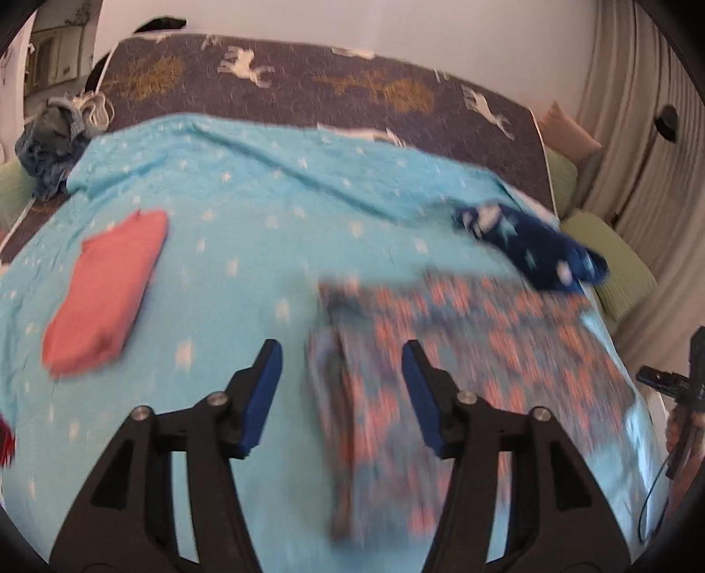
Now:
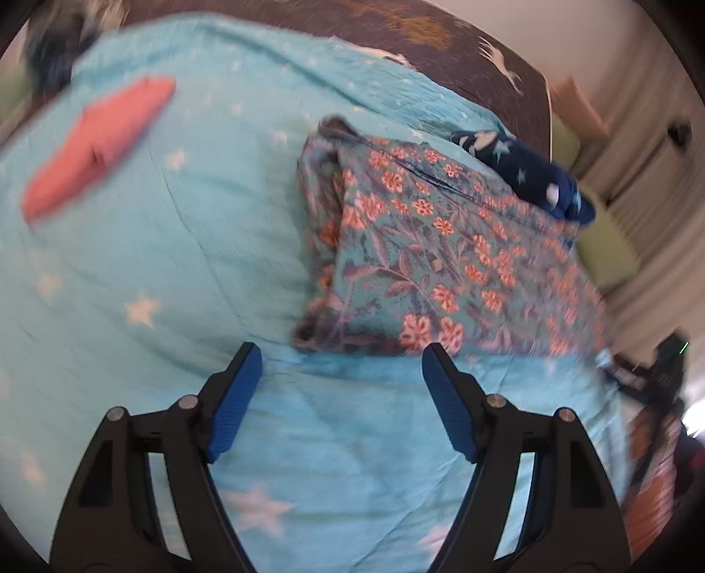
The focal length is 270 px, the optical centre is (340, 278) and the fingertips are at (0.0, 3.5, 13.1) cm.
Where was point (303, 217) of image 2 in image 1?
[319, 439]
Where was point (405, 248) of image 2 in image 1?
[414, 453]
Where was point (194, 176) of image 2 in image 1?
[204, 380]
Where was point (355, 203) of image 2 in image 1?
[364, 420]
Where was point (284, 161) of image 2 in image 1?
[291, 350]
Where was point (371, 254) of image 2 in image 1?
[381, 470]
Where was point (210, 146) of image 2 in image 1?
[214, 333]
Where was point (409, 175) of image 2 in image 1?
[417, 335]
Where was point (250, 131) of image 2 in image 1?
[251, 305]
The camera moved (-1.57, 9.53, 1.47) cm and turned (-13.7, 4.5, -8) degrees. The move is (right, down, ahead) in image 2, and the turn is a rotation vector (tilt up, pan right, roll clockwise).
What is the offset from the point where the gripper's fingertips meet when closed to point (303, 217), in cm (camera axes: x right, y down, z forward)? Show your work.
In image 1: (319, 439)
Lens distortion: too large to triangulate
Depth by eye: about 17.2 cm
Right of the camera = (x - centre x) * depth / focal length = (303 - 340) * 17.2 / 270 = -2.4 cm
Down from the camera = (y - centre y) * depth / focal length = (217 - 278) * 17.2 / 270 = -3.9 cm
Offset = (right, down, depth) - fingertips = (-2.4, -3.9, 17.2) - (0.0, 3.5, 13.1) = (-2.4, -7.4, 4.1) cm
Would the fingertips close on that exact spot? no
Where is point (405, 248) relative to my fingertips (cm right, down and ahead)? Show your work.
In image 1: (414, 453)
Lens distortion: too large to triangulate
Depth by eye: about 15.9 cm
Right of the camera = (x - centre x) * depth / focal length = (405 - 340) * 15.9 / 270 = 3.8 cm
Down from the camera = (y - centre y) * depth / focal length = (248 - 278) * 15.9 / 270 = -1.8 cm
Offset = (right, down, depth) - fingertips = (3.8, -1.8, 15.9) - (0.0, 3.5, 13.1) = (3.8, -5.3, 2.8) cm
Would the fingertips close on that exact spot? no
